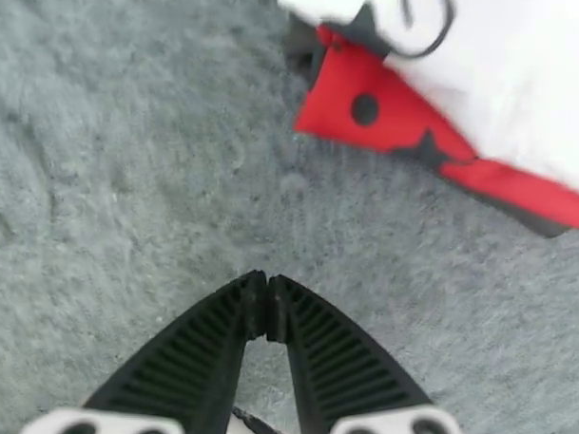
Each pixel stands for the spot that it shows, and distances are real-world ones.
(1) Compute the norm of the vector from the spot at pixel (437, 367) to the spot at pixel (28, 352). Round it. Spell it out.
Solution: eight inches
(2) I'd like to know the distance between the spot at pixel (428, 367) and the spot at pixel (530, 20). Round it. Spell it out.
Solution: six inches
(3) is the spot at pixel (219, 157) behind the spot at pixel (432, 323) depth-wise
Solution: no
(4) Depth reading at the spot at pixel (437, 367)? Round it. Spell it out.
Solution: eight inches
